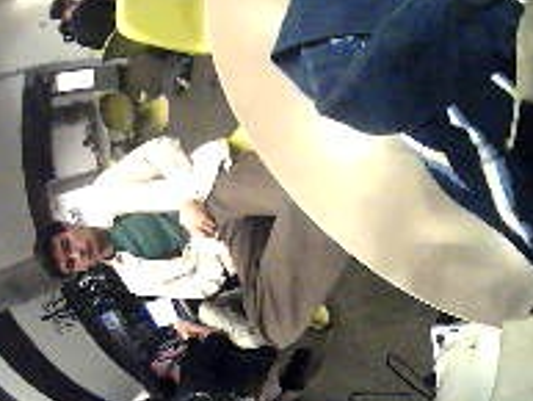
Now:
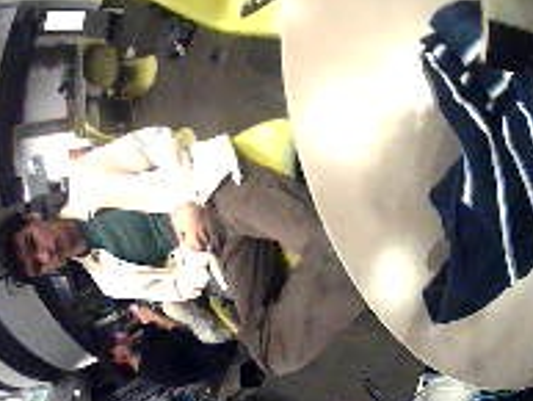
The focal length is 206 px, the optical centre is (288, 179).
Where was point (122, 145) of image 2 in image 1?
[131, 159]
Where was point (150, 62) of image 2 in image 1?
[162, 101]
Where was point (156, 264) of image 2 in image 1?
[171, 258]
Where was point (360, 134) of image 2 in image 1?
[250, 62]
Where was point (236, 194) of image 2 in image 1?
[228, 179]
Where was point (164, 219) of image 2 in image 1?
[174, 217]
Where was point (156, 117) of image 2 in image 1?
hidden
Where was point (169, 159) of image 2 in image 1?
[172, 163]
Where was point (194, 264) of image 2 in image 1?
[207, 256]
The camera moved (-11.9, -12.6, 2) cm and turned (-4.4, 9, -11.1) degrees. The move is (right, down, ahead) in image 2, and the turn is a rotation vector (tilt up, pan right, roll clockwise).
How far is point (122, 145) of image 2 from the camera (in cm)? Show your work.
In image 1: (131, 159)
Lens distortion: too large to triangulate
Estimated depth: about 53.4 cm
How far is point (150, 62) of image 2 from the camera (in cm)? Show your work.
In image 1: (162, 101)
Lens distortion: too large to triangulate
Estimated depth: about 187.3 cm
